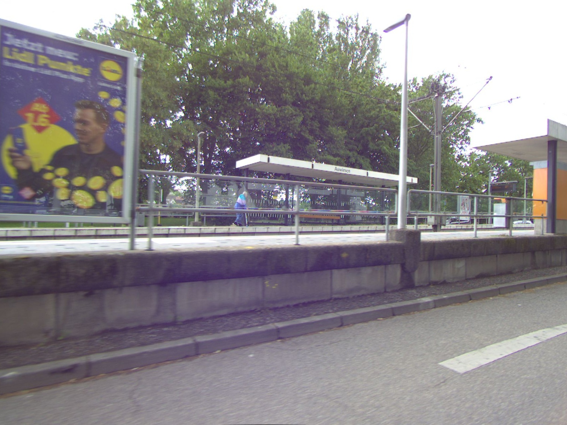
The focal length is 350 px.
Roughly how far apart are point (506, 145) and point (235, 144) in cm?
1963

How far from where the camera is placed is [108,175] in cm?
371

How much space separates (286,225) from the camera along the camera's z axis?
1549 cm

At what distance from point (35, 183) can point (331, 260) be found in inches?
150

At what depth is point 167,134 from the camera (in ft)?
79.0

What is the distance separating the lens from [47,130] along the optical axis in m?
3.43

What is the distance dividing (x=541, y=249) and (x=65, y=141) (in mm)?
10664

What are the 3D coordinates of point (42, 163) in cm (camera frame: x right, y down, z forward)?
(-242, -47, 340)

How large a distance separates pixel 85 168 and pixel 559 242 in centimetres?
1122

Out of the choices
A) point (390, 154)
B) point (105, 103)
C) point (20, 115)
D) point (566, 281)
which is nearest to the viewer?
point (20, 115)

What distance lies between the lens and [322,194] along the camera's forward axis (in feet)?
119

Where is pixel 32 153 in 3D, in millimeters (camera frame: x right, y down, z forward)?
(-2479, -556, 3343)

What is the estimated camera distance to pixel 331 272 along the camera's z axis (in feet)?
17.4

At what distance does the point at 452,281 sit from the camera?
22.6 ft

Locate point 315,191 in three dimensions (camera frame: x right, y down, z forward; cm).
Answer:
(327, -204, 3630)

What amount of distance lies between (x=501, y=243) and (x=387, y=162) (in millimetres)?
28284

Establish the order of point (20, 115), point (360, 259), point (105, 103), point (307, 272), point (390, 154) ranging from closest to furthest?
1. point (20, 115)
2. point (105, 103)
3. point (307, 272)
4. point (360, 259)
5. point (390, 154)

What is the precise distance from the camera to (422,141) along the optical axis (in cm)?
4254

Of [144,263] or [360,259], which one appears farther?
[360,259]

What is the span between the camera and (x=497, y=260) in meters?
8.08

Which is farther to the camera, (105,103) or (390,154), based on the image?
(390,154)

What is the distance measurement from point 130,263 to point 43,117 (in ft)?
5.41

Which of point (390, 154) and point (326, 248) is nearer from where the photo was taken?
point (326, 248)
